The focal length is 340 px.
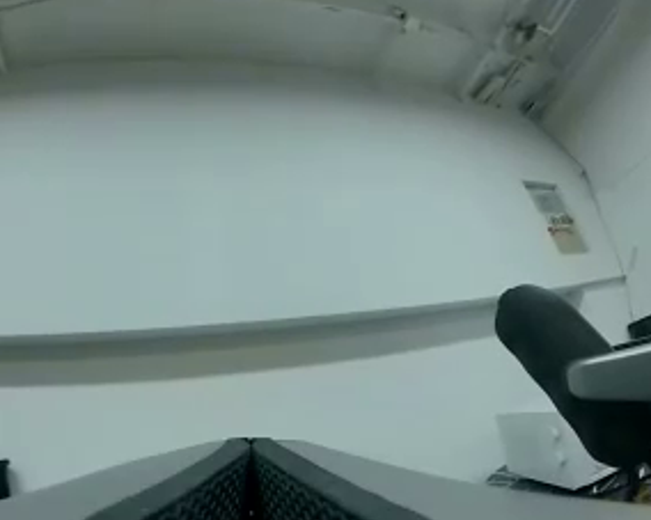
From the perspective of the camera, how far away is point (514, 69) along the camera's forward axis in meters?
2.489

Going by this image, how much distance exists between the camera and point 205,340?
126.0cm

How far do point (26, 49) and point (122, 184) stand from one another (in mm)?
1241

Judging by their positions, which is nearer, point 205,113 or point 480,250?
point 205,113

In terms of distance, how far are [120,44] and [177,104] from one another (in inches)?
23.67

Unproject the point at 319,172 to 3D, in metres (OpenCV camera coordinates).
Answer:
(-0.021, -0.425, 1.673)

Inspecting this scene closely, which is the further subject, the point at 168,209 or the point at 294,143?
the point at 294,143

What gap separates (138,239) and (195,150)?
0.551 meters

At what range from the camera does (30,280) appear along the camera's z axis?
0.966 m

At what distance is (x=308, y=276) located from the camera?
4.495 ft

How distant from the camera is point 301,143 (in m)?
1.742

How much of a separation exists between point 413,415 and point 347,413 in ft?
1.006

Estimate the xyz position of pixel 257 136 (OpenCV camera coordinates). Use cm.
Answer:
(-32.6, -62.9, 166.8)

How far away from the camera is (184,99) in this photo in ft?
5.413

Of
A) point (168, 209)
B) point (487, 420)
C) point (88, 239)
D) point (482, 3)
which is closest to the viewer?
point (88, 239)

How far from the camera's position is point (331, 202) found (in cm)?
160.0

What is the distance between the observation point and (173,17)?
1582 mm

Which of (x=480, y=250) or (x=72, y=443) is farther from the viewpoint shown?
(x=480, y=250)

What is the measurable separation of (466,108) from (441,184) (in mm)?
1054

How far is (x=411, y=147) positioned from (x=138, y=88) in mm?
1594

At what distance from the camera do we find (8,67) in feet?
4.498

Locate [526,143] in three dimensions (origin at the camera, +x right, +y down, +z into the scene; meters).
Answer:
(1.639, -0.925, 2.647)

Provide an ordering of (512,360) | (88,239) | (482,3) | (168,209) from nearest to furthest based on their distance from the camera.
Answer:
(88,239)
(168,209)
(512,360)
(482,3)
